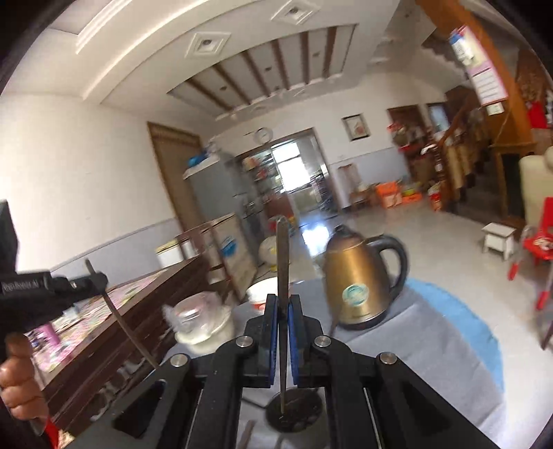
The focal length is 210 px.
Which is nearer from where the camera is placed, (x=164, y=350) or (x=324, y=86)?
(x=164, y=350)

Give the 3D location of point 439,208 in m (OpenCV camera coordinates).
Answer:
(2.327, -0.521, 2.454)

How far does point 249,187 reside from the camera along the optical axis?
3705mm

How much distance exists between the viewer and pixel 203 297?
55.5 cm

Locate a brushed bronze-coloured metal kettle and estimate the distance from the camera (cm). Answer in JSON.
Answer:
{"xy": [360, 279], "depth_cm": 41.3}

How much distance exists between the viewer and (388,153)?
3942 millimetres

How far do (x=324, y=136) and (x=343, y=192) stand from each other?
4.235 ft

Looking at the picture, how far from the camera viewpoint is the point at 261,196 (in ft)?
15.025

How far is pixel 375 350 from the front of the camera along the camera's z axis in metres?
0.358

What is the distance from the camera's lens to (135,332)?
51.1cm

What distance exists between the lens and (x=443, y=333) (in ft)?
0.968

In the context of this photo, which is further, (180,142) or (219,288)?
(180,142)

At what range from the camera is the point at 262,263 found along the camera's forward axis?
10.231 ft

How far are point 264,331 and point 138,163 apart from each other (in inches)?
103.05

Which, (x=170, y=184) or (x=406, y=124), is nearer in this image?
(x=170, y=184)

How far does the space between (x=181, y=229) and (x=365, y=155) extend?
384.4 centimetres

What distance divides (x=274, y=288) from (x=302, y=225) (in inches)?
163.32

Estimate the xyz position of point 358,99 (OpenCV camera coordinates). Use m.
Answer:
(1.713, -3.162, 3.643)
